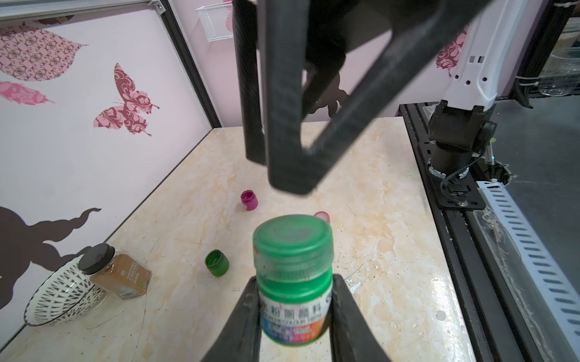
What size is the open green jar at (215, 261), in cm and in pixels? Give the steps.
Actual size ≈ 4.4 cm
Opposite edges: (209, 253), (225, 273)
Size in the image = √((225 - 209)² + (273 - 253)²) = 26 px
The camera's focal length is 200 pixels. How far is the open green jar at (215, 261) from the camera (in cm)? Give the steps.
Distance = focal length × actual size / size in the image = 200 × 4.4 / 26 = 33.8 cm
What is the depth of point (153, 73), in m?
0.646
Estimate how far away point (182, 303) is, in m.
0.341
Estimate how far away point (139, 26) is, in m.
0.602
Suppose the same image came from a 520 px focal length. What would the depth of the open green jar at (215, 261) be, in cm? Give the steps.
Distance = focal length × actual size / size in the image = 520 × 4.4 / 26 = 88.0 cm
